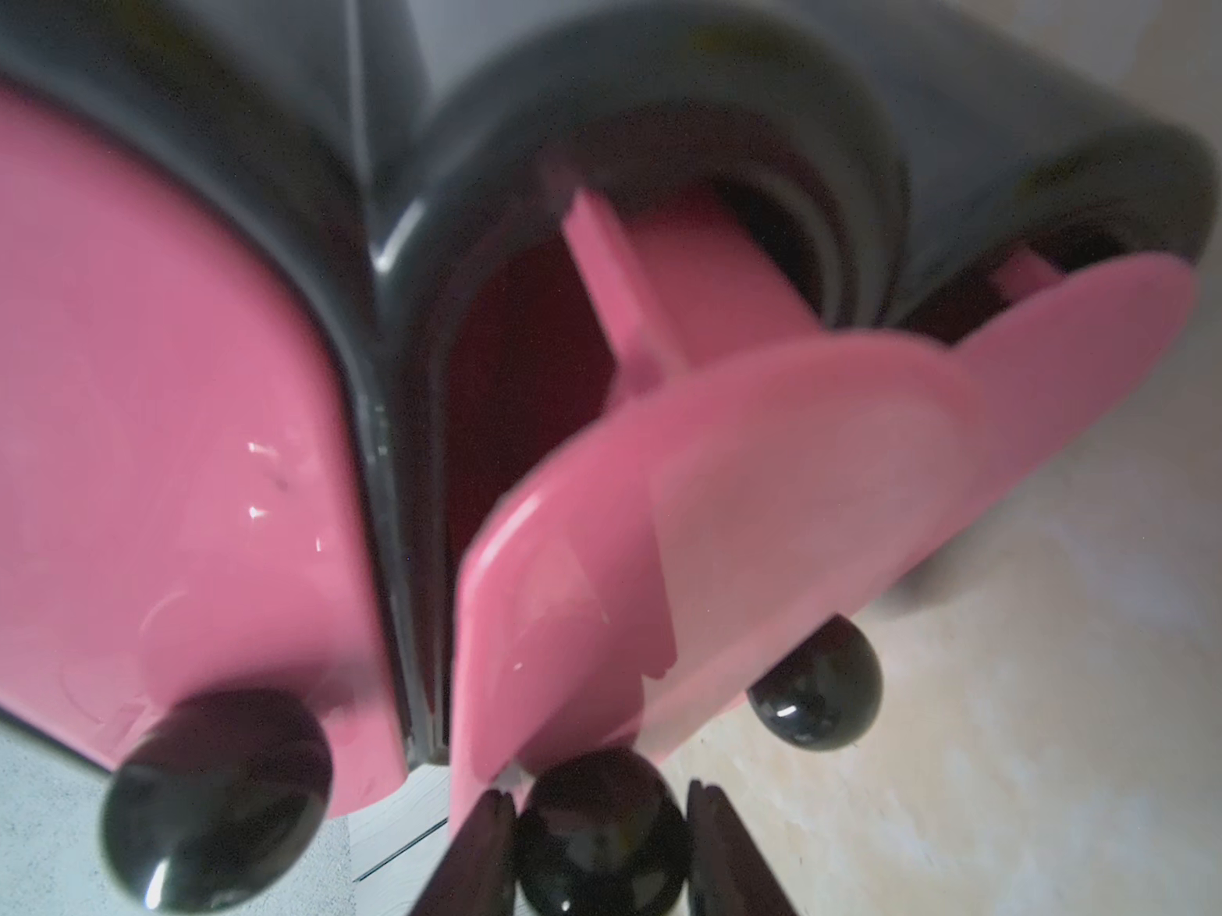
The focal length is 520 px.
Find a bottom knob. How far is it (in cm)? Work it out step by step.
Position in the image: (214, 807)
Opposite edges: (149, 732), (286, 869)
Size in the image = sqrt((286 - 149)^2 + (869 - 732)^2) = 194 px
Actual size ≈ 2.8 cm
Depth = focal length * actual size / size in the image = 520 * 2.8 / 194 = 7.5 cm
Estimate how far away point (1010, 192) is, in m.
0.061
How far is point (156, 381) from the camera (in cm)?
4.5
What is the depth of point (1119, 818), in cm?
9.6
